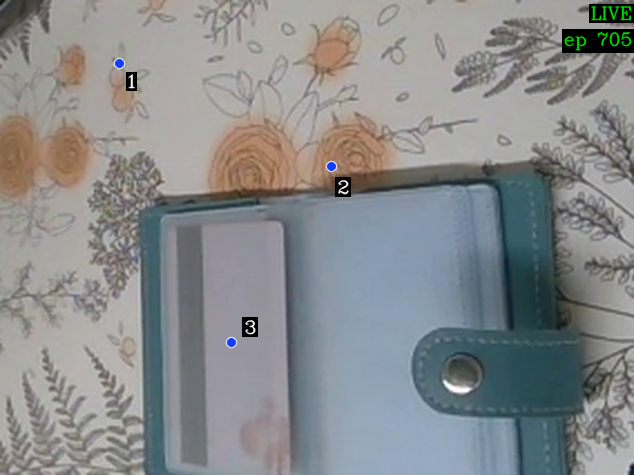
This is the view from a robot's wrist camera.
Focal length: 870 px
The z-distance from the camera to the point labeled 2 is 29.3 cm.
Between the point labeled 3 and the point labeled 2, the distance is 7.0 cm.
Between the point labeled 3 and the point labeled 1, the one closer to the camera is the point labeled 3.
